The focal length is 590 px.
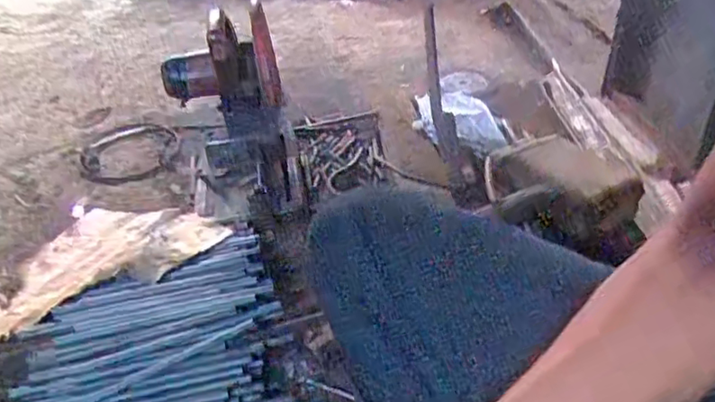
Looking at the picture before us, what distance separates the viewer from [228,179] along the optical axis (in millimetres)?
1430

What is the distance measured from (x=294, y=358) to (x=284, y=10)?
1.799m

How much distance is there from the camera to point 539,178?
1.411 meters

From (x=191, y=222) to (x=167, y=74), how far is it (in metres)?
0.386

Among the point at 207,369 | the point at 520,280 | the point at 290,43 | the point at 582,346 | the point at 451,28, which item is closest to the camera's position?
the point at 582,346

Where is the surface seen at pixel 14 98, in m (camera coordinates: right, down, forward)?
(-1.260, -0.376, 2.176)

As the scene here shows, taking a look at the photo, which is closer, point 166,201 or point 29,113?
point 166,201

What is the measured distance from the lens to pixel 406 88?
71.88 inches

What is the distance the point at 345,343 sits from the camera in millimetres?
1049

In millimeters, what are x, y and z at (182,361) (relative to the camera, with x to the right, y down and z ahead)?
(-275, 252, 930)

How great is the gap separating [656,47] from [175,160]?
4.359 ft

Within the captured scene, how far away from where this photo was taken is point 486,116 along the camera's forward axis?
59.75 inches

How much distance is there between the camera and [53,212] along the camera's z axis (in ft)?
5.021

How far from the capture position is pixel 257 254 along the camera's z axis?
117.1 centimetres

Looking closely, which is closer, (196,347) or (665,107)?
(196,347)

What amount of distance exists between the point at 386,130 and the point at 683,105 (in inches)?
31.94

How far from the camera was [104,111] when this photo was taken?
1.921 metres

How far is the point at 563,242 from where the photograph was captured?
1.216 metres

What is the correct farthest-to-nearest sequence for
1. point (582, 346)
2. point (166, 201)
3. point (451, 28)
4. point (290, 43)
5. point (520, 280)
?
1. point (290, 43)
2. point (451, 28)
3. point (166, 201)
4. point (520, 280)
5. point (582, 346)

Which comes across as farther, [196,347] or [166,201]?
[166,201]

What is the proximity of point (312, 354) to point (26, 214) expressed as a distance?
959mm

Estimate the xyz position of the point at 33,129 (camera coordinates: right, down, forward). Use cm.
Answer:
(-105.6, -23.4, 193.1)

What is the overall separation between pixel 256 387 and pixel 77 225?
2.611 feet
